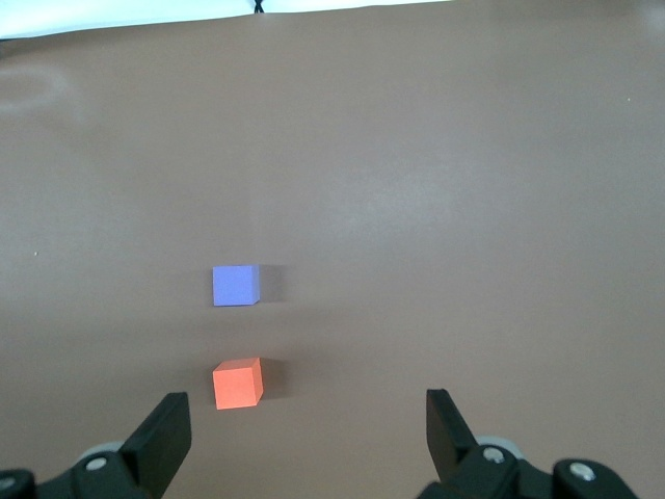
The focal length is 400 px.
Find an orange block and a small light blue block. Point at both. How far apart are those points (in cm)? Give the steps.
Orange block: at (236, 378), depth ~ 61.8 cm
Small light blue block: at (236, 285), depth ~ 61.3 cm
Difference across the image ~ 14.5 cm
Depth difference = 61.8 - 61.3 = 0.5 cm
Straight-line distance = sqrt(difference across the image**2 + depth difference**2) = sqrt(14.5**2 + 0.5**2) = 14.5 cm
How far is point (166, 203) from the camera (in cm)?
67.2
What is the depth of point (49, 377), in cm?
68.1
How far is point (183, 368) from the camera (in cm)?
67.8
